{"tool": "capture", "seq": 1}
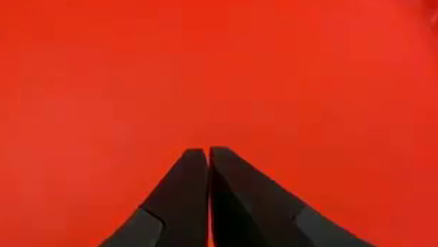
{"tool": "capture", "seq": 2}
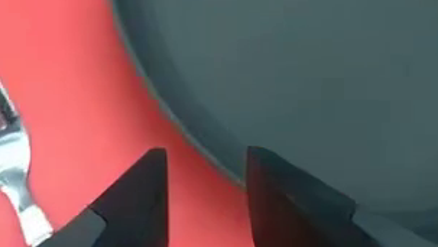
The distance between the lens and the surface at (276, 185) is 8.7 cm.
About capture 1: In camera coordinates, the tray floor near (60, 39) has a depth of 22.1 cm.
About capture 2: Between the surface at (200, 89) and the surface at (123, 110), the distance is 3.5 cm.
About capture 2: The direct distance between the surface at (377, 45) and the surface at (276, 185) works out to 18.0 cm.
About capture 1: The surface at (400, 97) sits 27.0 cm from the camera.
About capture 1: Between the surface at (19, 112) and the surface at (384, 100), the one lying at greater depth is the surface at (384, 100).
